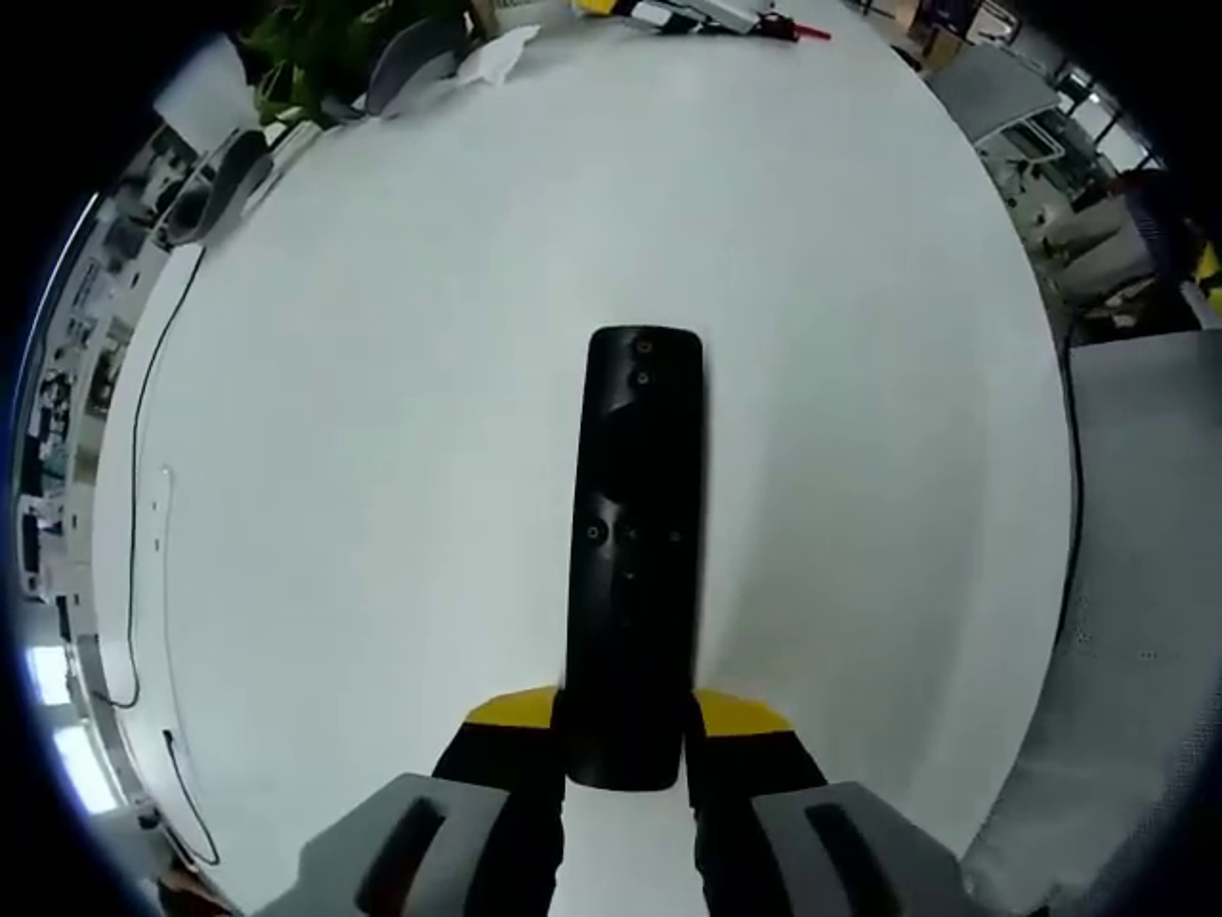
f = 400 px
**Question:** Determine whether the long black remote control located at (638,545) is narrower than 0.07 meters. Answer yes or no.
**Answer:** yes

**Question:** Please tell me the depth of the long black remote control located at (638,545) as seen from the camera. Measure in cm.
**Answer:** 11.0 centimeters

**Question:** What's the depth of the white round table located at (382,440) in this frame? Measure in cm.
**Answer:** 13.9 centimeters

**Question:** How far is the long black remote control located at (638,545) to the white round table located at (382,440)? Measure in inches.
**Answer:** 4.4 inches

